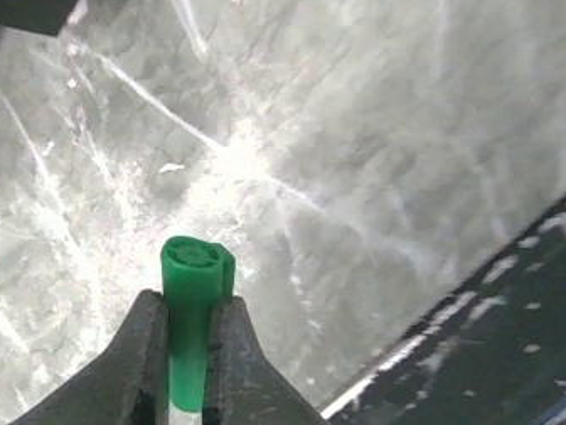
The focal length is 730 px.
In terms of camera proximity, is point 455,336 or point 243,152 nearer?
point 243,152

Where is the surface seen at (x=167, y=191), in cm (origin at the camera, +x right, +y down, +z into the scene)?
(-3.1, -0.6, 19.3)

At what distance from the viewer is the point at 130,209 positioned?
19.3 centimetres

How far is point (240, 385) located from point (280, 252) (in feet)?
0.38

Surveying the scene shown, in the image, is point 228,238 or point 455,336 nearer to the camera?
point 228,238

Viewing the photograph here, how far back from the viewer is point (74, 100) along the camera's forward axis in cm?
17.8

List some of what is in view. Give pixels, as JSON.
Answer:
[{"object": "green marker cap", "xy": [194, 316]}]

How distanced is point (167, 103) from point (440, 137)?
7.5 cm

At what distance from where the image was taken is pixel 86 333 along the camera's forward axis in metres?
0.21

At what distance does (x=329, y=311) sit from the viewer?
0.22 m

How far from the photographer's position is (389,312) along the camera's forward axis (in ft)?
0.73

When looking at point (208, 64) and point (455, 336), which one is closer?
point (208, 64)

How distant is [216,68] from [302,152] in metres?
0.03

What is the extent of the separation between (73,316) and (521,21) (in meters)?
0.14

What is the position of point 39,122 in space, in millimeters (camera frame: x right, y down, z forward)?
(-61, -23, 179)

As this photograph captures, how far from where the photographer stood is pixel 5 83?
0.17 m

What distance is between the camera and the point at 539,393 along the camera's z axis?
9.70 inches

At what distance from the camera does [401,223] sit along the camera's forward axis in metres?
0.21
